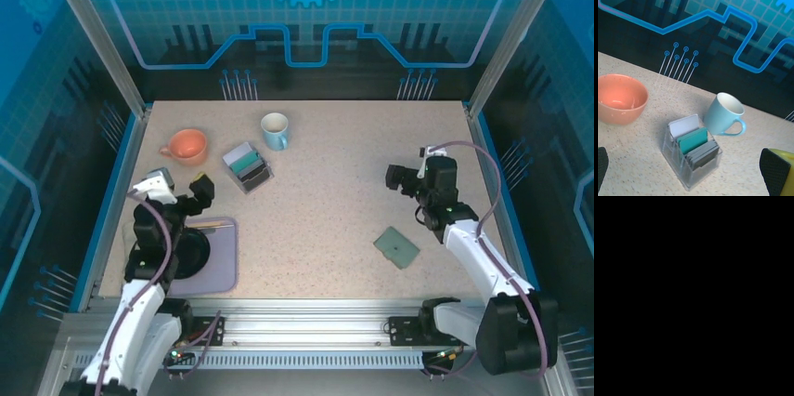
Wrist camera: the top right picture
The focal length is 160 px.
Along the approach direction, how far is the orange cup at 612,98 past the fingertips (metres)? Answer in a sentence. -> In the gripper's forward direction, the gap from the tips to the orange cup at 612,98 measures 0.268 metres.
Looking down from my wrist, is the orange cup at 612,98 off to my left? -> yes
